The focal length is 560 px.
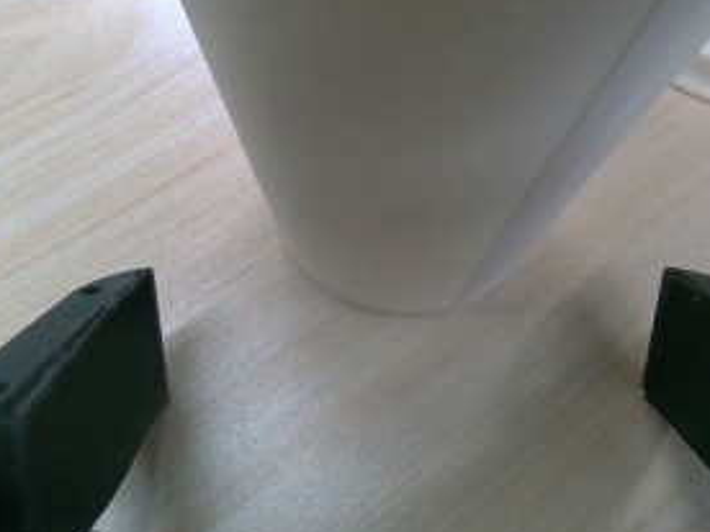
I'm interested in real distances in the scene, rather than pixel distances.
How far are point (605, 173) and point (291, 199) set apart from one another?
0.257 ft

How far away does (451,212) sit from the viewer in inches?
2.69

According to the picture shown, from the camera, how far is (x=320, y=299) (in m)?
0.11

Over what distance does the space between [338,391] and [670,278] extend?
0.06m

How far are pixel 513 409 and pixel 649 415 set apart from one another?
2.4cm

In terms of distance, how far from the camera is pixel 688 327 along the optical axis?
79 mm

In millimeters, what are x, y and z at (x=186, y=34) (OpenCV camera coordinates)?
(-45, -62, 146)

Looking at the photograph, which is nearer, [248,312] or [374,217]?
[374,217]

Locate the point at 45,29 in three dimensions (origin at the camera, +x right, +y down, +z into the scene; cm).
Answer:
(-8.4, -6.4, 14.8)

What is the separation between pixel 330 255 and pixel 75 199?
0.07 meters

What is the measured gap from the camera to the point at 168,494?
0.299ft

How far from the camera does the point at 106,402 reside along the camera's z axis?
7.1 centimetres

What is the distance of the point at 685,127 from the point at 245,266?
104 millimetres

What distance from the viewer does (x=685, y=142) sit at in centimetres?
12.6

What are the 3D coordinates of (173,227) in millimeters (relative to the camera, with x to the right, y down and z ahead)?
(-38, -8, 116)

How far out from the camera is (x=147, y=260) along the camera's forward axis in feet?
0.37

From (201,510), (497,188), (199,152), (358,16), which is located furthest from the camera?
(199,152)

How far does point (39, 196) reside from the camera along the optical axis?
0.12m

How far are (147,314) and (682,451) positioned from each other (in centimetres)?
9.0

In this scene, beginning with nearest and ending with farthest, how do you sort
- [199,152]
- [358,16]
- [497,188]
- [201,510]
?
[358,16] < [497,188] < [201,510] < [199,152]

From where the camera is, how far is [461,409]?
98 mm

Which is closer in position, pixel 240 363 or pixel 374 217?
pixel 374 217

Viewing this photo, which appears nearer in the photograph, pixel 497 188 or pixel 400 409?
pixel 497 188
